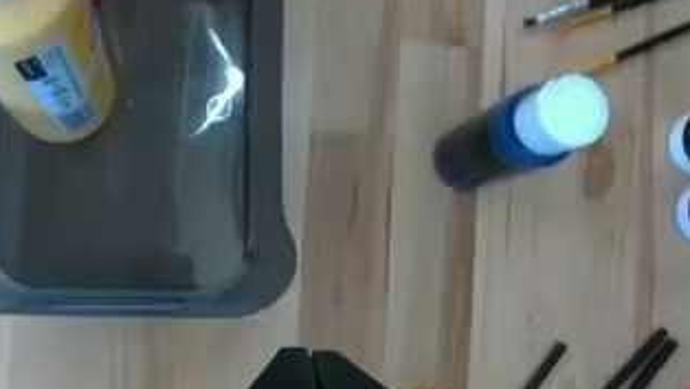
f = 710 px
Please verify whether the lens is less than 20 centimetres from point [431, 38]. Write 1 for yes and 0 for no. 0
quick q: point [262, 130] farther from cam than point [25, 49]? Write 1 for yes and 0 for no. 1
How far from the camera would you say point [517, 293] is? about 37.3 centimetres
